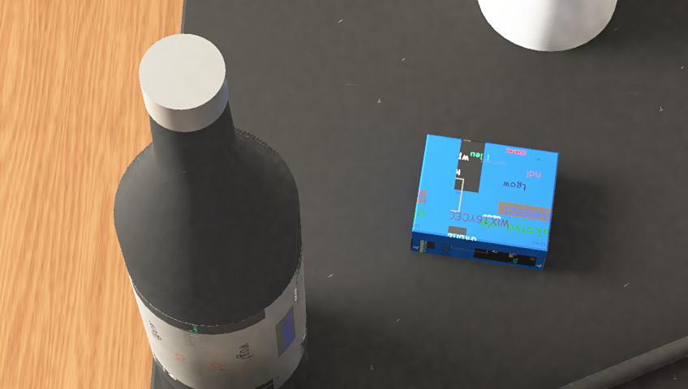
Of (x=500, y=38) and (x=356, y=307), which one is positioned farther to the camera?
(x=500, y=38)

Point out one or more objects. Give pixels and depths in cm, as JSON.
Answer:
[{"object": "box", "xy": [485, 202], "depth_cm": 86.9}]

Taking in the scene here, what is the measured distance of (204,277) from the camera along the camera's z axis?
671 mm

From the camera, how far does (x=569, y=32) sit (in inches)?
36.23

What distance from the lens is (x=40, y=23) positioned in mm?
2040

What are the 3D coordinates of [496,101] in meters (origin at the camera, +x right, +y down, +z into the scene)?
(0.083, -0.051, 0.924)

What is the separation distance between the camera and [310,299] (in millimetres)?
875

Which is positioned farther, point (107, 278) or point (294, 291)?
point (107, 278)

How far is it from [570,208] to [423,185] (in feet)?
0.273

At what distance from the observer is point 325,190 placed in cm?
90.1

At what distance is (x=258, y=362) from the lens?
30.12 inches

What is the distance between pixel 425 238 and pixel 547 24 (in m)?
0.139

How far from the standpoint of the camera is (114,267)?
190.7cm

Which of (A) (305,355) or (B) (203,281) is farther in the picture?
(A) (305,355)

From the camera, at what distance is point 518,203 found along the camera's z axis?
0.868 m

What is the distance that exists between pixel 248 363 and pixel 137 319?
113.8cm

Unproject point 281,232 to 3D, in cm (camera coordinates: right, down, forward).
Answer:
(-2.5, 1.5, 67.9)

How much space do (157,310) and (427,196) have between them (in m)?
0.203
